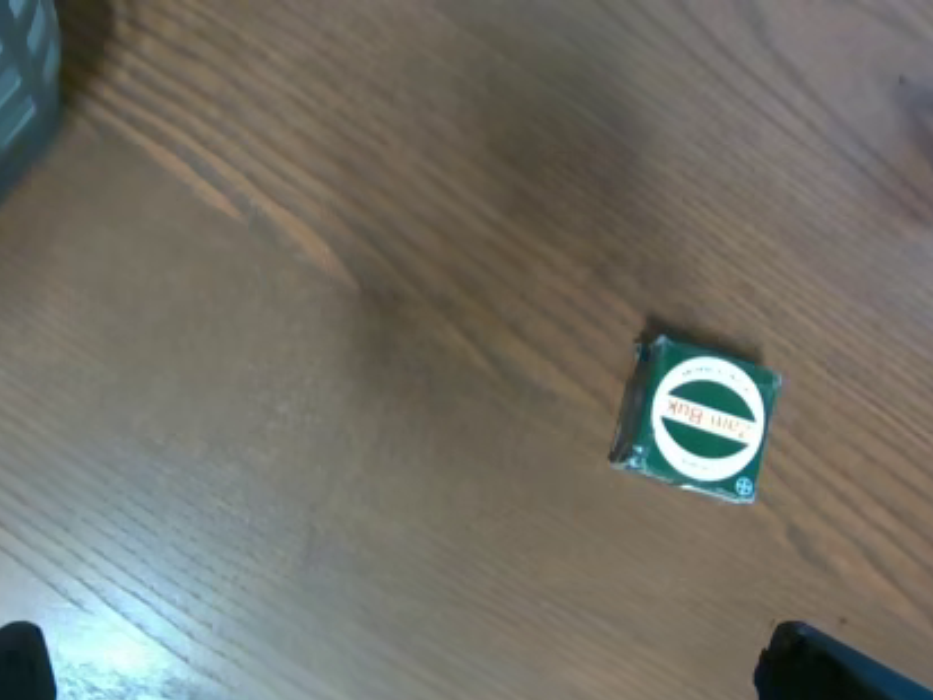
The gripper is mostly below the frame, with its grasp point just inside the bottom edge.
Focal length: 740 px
<question>State the distance between the gripper fingertips and the green packet.
[a] 0.469 m
[b] 0.093 m
[c] 0.160 m
[d] 0.274 m</question>
<answer>d</answer>
